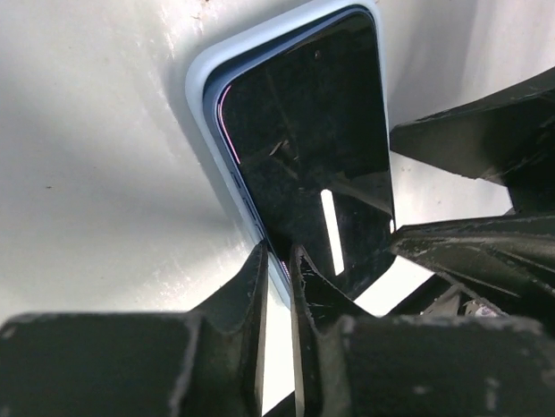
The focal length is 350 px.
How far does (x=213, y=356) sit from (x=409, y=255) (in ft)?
0.381

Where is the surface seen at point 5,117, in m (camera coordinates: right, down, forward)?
(-0.071, -0.024, 0.092)

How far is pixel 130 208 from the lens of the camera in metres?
0.121

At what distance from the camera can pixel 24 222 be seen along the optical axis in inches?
4.12

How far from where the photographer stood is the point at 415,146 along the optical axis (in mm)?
181

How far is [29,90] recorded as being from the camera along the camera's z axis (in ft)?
0.302

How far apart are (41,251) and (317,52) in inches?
4.33

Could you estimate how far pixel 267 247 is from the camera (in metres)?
0.141

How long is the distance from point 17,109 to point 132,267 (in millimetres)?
64

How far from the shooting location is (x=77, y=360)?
32 millimetres

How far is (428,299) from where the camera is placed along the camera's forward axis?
324mm

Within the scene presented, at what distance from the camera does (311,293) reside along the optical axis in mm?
90

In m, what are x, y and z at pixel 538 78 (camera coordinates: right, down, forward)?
(0.120, -0.060, 0.158)

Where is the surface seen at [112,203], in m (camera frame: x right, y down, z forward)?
(-0.055, -0.002, 0.117)

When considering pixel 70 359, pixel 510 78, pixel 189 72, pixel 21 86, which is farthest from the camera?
pixel 510 78

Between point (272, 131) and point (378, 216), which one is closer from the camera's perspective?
point (272, 131)

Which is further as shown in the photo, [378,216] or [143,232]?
[378,216]

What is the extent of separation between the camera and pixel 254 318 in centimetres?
7.5

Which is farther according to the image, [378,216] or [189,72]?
[378,216]

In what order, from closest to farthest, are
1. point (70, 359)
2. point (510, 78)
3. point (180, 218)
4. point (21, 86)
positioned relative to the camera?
point (70, 359) → point (21, 86) → point (180, 218) → point (510, 78)

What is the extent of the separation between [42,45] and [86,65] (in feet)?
0.034

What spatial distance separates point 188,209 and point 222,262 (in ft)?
0.110

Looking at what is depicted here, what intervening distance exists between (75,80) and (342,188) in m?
0.104
